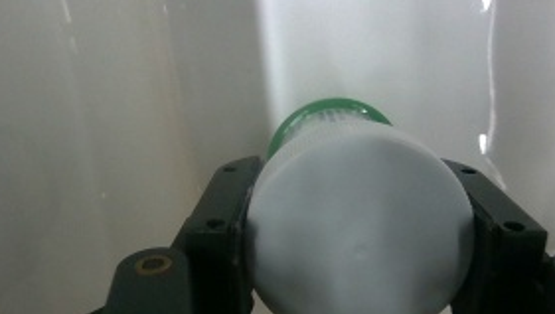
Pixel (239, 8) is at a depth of 0.142 m.
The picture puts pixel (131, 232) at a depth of 0.171 m.
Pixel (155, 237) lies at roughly 0.171 m from the camera.
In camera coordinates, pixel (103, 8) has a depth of 0.144 m.
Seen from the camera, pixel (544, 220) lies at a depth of 0.162 m.
